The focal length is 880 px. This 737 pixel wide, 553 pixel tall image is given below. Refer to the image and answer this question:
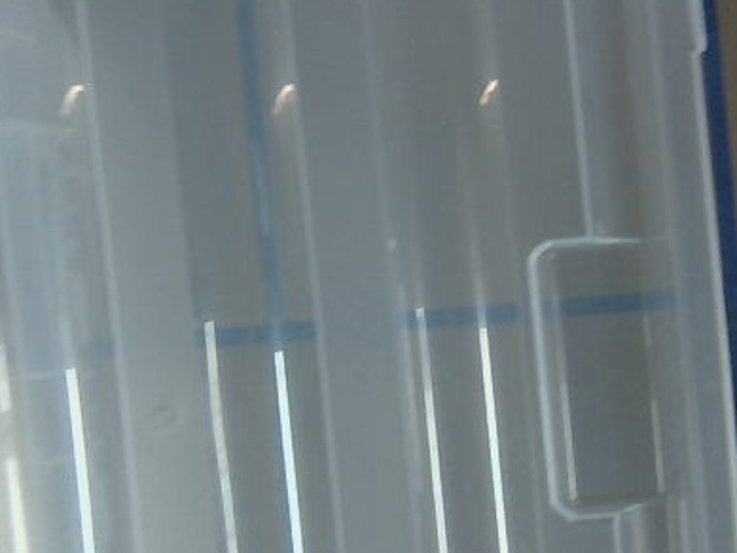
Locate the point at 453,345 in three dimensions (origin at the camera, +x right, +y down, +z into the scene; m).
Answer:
(0.044, 0.035, 0.449)

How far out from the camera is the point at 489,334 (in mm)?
449

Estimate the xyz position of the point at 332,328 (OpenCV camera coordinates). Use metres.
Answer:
(-0.018, 0.026, 0.448)

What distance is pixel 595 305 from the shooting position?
0.449 metres

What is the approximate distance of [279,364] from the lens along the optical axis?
44.8 cm

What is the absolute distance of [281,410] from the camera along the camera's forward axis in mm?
448

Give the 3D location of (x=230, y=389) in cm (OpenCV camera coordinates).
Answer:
(-6.9, 5.7, 44.7)

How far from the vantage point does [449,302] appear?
449 millimetres

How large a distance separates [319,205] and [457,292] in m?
0.083

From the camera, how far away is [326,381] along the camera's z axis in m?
0.448

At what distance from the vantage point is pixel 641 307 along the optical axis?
17.68 inches

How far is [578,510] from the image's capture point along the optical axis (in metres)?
0.449

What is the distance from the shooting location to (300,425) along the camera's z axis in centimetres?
44.8
